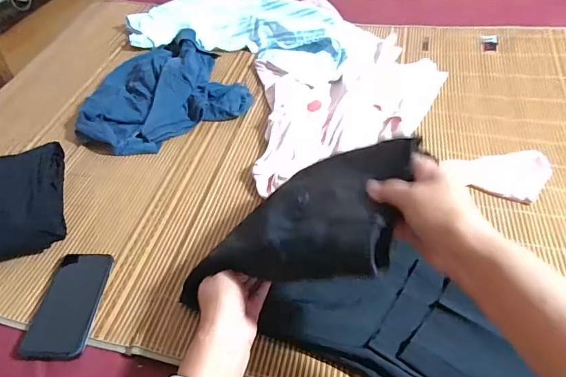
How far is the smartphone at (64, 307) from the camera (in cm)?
54.4
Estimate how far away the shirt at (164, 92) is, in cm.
82.8
